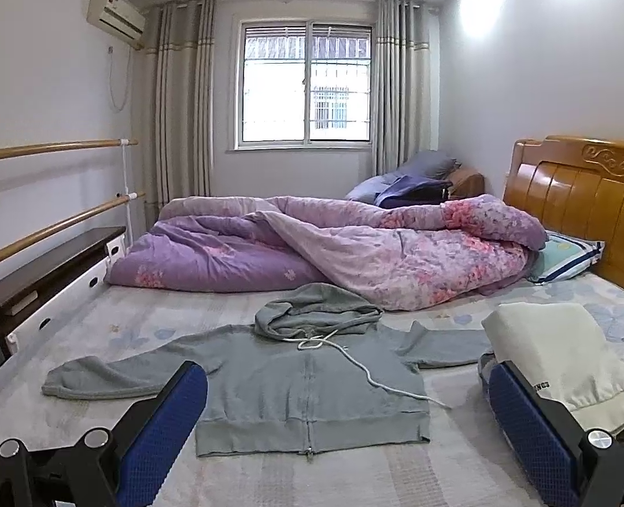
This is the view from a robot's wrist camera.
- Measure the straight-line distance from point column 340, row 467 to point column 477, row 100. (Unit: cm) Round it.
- distance from point column 340, row 467 to point column 477, row 100 is roughly 269 centimeters
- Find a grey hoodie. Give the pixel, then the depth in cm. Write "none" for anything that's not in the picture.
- column 302, row 389, 62 centimeters
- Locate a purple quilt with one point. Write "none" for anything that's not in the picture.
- column 348, row 245
